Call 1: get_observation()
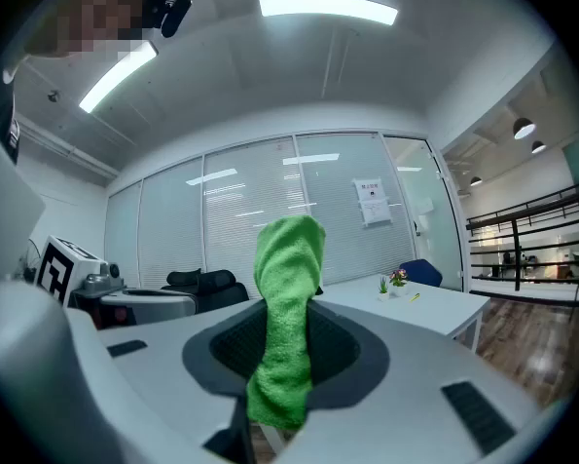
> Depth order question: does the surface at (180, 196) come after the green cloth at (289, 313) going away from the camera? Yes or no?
yes
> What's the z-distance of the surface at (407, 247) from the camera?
approximately 1.30 m
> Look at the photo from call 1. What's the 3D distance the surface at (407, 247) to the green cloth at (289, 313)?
approximately 1.74 m
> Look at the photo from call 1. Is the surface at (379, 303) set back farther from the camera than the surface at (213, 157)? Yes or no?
no
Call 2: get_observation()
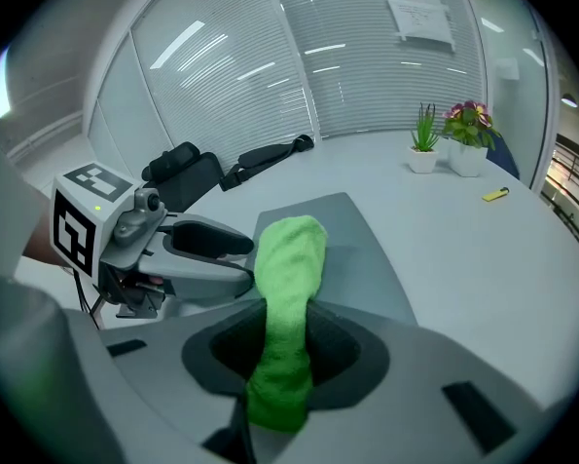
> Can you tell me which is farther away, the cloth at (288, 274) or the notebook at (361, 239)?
the notebook
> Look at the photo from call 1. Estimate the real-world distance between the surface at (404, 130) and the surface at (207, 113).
approximately 2.77 m
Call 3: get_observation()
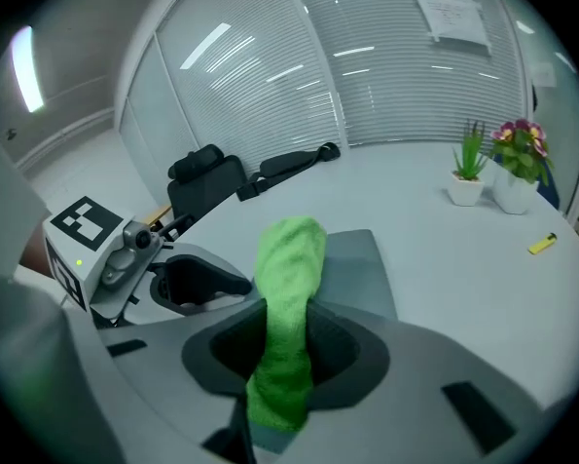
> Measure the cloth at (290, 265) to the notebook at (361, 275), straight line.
approximately 0.08 m
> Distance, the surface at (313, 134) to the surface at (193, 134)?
approximately 1.00 m
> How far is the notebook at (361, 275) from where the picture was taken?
approximately 0.13 m
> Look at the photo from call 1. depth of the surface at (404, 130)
approximately 1.48 m
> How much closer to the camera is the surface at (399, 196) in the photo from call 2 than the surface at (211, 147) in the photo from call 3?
0.65 m
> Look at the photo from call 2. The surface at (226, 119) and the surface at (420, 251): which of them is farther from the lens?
the surface at (226, 119)
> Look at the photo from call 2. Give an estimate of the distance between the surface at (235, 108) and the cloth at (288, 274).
approximately 1.00 m
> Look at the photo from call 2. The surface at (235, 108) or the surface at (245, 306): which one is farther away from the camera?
the surface at (235, 108)
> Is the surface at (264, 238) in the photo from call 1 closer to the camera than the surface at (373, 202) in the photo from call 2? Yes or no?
yes
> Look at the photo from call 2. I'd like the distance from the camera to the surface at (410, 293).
approximately 0.10 m
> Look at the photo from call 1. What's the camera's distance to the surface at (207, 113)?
approximately 1.56 m
